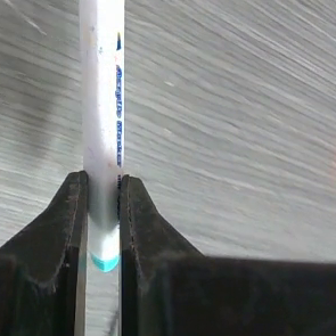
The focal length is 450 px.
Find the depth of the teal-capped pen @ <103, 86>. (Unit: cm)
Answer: approximately 12.2 centimeters
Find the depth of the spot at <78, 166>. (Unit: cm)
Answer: approximately 18.9 centimeters
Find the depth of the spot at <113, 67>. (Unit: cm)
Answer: approximately 11.9 centimeters
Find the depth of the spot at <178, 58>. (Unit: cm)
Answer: approximately 19.0 centimeters
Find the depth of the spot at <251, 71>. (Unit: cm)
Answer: approximately 21.2 centimeters
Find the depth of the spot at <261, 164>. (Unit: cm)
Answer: approximately 24.2 centimeters
